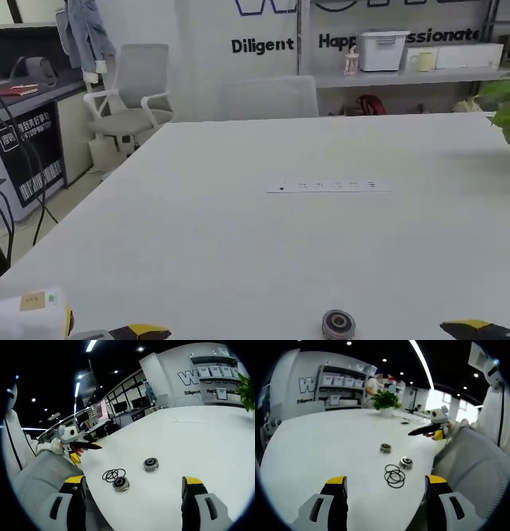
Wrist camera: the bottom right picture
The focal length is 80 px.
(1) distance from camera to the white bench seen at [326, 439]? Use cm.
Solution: 30.5 cm
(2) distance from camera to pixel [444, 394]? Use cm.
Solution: 359.5 cm
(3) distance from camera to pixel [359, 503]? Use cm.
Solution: 12.4 cm
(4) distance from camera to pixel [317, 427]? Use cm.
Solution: 39.3 cm
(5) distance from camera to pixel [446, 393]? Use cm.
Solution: 351.2 cm
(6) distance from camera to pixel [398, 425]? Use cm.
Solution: 70.0 cm
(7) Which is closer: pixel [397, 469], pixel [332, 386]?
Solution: pixel [397, 469]
